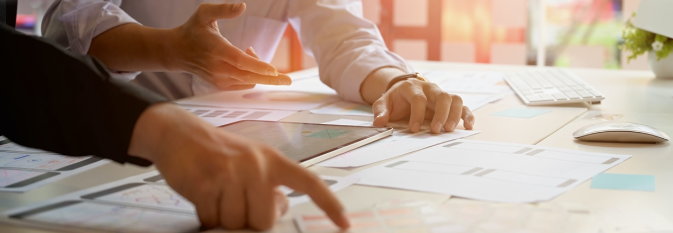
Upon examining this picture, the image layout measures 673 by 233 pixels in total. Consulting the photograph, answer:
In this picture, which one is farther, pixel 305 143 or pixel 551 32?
pixel 551 32

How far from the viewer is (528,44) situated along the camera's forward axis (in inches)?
151

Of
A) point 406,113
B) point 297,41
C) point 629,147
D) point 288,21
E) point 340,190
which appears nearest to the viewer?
point 340,190

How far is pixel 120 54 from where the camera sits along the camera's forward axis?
117 centimetres

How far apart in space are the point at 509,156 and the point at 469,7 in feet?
10.9

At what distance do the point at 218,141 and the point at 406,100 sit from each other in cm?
60

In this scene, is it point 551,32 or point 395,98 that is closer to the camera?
point 395,98

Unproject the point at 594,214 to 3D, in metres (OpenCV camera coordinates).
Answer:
(0.25, 0.09, 0.52)

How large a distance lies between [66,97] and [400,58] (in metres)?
0.85

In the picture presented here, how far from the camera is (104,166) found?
0.71 metres

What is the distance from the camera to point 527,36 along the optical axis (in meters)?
3.82

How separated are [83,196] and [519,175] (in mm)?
489

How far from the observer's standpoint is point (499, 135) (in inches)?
34.8

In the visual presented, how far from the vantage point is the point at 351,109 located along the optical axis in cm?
118

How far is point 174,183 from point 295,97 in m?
0.84

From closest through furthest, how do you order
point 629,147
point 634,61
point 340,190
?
point 340,190, point 629,147, point 634,61

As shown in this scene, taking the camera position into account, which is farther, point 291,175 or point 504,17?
point 504,17

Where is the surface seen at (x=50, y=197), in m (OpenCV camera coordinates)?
(-0.30, 0.09, 0.59)

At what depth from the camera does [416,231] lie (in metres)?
0.49

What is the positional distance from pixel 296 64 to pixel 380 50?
3.17 m

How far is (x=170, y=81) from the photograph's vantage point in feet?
5.07

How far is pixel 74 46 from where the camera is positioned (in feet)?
3.91

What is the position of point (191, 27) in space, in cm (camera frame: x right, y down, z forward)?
(-27, -17, 104)
